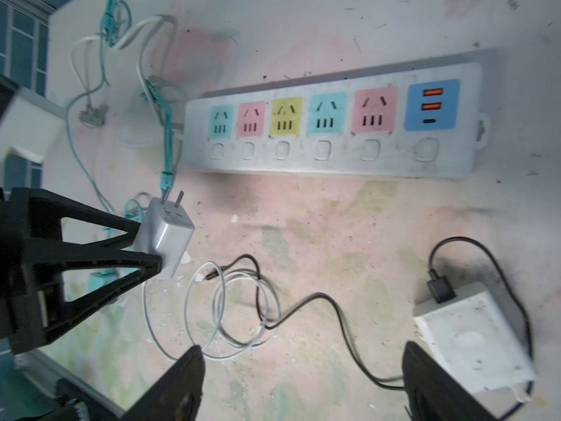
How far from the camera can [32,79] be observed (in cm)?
59.8

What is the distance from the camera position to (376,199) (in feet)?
0.716

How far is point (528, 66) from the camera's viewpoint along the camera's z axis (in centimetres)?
16.9

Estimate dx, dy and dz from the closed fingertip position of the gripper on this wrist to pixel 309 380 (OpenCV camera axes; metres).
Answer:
(0.023, 0.112, 0.147)

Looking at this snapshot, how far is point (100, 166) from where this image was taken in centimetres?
45.7

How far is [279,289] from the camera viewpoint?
0.263 meters

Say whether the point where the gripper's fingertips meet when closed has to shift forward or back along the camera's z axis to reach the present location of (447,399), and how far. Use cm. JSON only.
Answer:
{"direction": "back", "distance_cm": 3.2}

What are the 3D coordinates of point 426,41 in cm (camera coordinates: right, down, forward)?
(13.0, -13.9, 20.4)

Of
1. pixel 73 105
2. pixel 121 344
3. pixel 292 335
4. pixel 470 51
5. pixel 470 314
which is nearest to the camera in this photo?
pixel 470 314

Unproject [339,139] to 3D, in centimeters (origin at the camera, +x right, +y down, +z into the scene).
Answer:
(5.3, -5.8, 20.7)

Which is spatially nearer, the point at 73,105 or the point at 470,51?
the point at 470,51

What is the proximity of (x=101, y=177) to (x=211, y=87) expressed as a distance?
11.02 inches

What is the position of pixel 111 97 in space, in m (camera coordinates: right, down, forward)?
(-0.297, -0.186, 0.450)

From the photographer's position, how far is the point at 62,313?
0.156 m

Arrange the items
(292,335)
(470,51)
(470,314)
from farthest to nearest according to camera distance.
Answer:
1. (292,335)
2. (470,51)
3. (470,314)

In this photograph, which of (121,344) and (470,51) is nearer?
(470,51)

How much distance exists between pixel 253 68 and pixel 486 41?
230mm

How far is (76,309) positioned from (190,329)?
0.189 metres

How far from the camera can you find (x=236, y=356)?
0.943 ft

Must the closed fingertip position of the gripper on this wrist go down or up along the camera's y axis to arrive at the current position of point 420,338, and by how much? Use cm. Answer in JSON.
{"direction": "down", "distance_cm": 5.0}

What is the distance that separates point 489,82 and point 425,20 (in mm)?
76

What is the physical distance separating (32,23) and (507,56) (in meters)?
0.884

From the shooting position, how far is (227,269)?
301 mm

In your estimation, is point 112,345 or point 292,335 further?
point 112,345

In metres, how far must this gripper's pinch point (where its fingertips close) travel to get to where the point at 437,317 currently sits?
0.132

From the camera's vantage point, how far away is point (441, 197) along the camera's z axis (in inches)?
7.55

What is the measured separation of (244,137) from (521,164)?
0.242 meters
